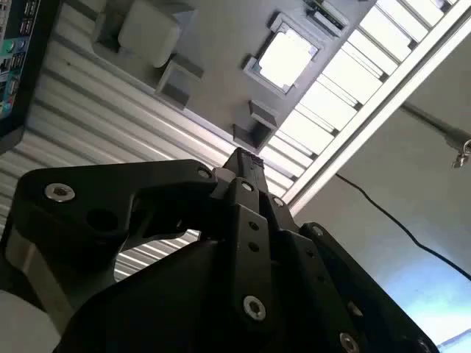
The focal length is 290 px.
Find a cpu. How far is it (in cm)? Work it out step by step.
Pixel: (285, 58)
Opposite edges: (268, 46), (302, 71)
Span in pixels = sqrt((302 - 268)^2 + (71 - 46)^2) = 42 px
Actual span: about 4.3 cm
Distance = focal length * actual span / span in pixels = 290 * 4.3 / 42 = 29.7 cm
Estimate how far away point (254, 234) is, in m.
0.09
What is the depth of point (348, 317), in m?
0.07
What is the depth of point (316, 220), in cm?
152.3
